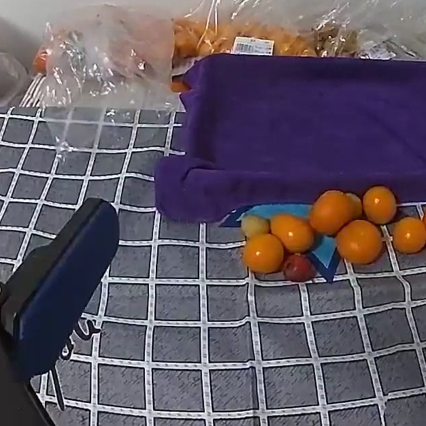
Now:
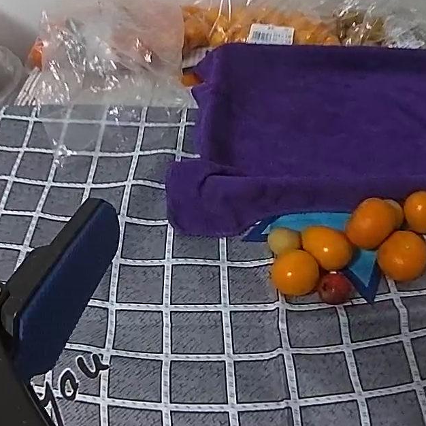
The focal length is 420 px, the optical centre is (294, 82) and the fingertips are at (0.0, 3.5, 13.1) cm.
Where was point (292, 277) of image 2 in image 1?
[259, 256]
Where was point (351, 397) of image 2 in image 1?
[308, 362]
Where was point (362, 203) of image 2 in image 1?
[323, 195]
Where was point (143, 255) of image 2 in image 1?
[134, 237]
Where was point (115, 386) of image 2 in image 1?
[105, 347]
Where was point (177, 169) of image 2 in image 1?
[165, 164]
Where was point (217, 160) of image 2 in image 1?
[200, 157]
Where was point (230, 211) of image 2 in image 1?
[209, 200]
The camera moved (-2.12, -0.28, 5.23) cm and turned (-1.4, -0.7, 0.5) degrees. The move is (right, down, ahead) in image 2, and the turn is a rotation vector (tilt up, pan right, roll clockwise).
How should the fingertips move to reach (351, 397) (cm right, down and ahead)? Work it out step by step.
In image 1: (308, 362)
Lens distortion: too large to triangulate
Depth by eye: about 21.2 cm
Right of the camera: about 3.7 cm
Down from the camera: about 20.3 cm
From the fingertips = (right, down, depth) - fingertips = (3.7, 20.3, 21.2) - (0.0, 3.5, 13.1) = (3.7, 16.8, 8.1) cm
If I closed now, would that point be between the fingertips? no
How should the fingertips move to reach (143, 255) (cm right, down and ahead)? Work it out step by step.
In image 1: (134, 237)
Lens distortion: significant, but it mostly cancels in the depth
Without the rotation = (134, 237) rotated by (1.4, 0.7, -0.5) degrees = (142, 226)
Parallax in y = 226 - 255 = -29 px
Pixels from centre = 226 - 82 = 144 px
Depth = (focal length * move down - pixels from centre * move ahead) / parallax = (420 * (-0.28) - 144 * 5.23) / (-29) = (-117.6 - 753.12) / (-29) = -870.72 / (-29) = 30.0 cm
Right of the camera: about -12.1 cm
Down from the camera: about 13.8 cm
From the fingertips = (right, down, depth) - fingertips = (-12.1, 13.8, 30.0) - (0.0, 3.5, 13.1) = (-12.1, 10.3, 16.9) cm
If I closed now, would that point be between the fingertips? no
